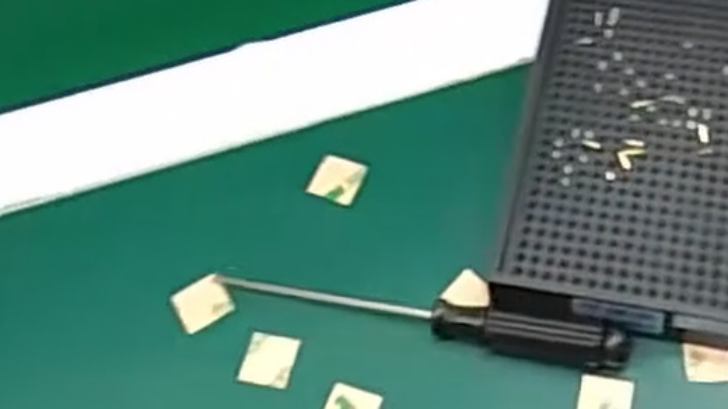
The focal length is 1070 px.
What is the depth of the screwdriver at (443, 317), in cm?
33.0
